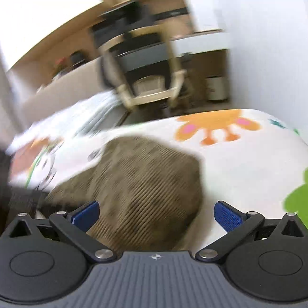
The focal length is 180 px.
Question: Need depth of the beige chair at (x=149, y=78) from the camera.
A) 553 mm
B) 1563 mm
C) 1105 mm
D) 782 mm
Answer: C)

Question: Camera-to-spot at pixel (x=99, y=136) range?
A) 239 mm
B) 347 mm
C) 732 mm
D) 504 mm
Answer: D)

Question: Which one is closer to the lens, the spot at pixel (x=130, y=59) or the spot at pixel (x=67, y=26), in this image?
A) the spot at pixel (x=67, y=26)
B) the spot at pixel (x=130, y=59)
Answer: B)

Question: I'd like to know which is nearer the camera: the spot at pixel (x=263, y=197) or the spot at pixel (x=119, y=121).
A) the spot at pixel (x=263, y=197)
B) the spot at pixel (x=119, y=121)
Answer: A)

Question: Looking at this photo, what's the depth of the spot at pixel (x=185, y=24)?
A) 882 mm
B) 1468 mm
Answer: B)

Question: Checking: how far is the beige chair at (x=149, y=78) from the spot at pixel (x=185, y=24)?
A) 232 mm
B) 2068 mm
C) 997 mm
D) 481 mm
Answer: C)

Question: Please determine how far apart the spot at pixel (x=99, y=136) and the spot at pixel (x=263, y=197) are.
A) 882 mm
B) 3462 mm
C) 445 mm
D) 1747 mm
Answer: C)

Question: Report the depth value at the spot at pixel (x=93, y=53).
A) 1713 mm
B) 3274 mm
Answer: A)

